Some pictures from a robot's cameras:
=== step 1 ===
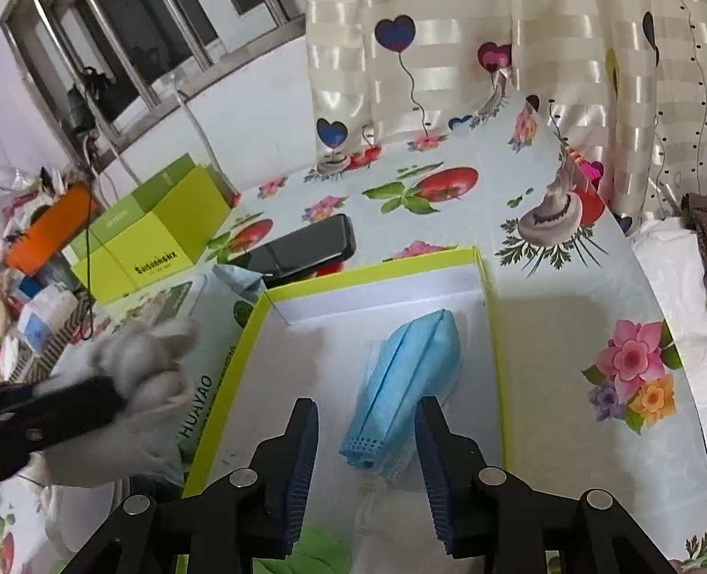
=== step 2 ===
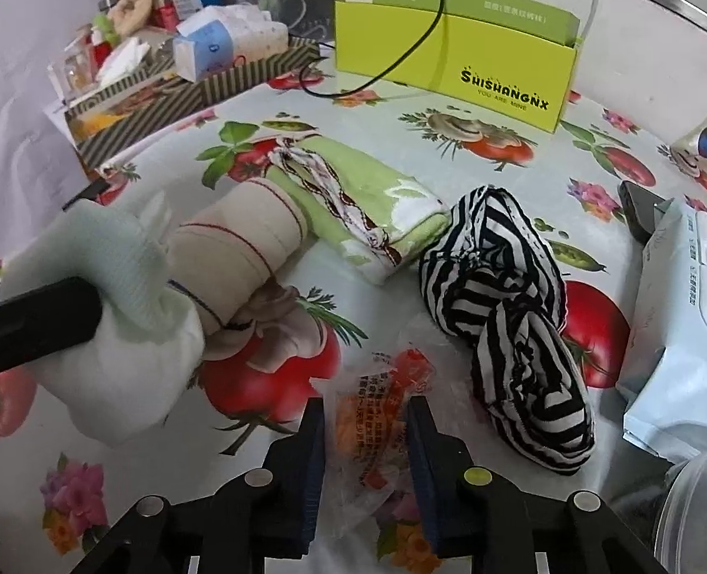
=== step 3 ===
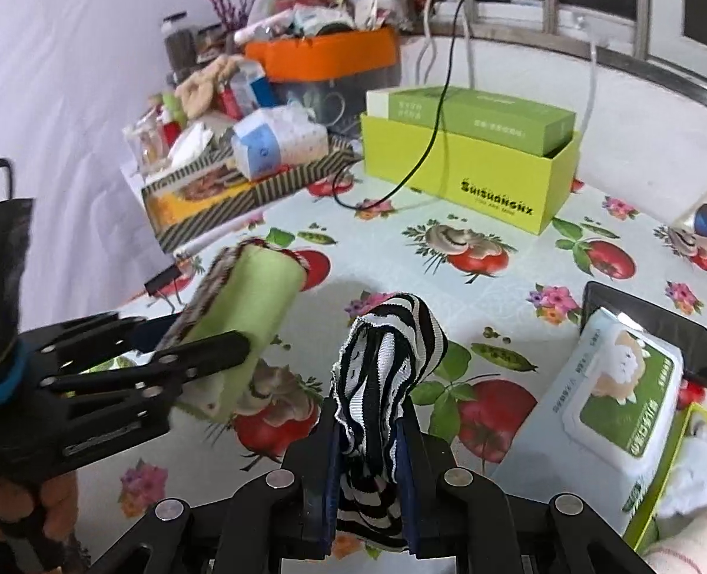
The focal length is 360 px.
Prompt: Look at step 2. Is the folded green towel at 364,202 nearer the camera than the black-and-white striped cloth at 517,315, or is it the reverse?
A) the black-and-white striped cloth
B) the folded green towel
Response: A)

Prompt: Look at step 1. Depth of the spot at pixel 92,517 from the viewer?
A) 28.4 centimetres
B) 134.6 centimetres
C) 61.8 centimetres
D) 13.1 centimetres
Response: D)

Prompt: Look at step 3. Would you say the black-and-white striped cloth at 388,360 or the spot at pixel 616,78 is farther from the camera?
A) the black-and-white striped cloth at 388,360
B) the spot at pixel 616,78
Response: B)

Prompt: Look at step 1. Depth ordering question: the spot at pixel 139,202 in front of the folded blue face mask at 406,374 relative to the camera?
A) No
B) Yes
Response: A)

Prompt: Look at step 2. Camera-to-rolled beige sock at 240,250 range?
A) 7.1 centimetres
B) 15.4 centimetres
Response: B)

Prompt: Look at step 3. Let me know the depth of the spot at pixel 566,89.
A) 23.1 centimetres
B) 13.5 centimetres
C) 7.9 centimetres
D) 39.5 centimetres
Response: D)

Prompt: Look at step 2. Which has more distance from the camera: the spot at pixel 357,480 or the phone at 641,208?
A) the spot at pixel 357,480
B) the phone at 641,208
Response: B)

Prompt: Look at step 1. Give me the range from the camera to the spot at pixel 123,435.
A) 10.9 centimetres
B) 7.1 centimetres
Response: A)

